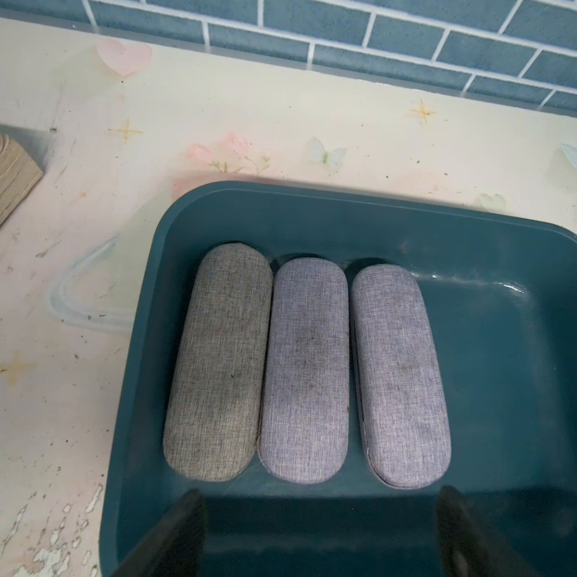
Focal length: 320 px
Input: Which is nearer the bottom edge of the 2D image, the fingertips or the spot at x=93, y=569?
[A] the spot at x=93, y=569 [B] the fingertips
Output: A
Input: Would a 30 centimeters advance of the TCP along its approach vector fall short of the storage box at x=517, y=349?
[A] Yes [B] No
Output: B
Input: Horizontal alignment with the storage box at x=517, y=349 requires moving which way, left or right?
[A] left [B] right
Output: B
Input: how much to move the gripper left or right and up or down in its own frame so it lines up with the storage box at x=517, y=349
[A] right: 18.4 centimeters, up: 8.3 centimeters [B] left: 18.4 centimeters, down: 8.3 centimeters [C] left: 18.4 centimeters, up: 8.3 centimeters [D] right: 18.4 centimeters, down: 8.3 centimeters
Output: D
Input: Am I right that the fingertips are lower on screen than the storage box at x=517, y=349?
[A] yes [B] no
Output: A
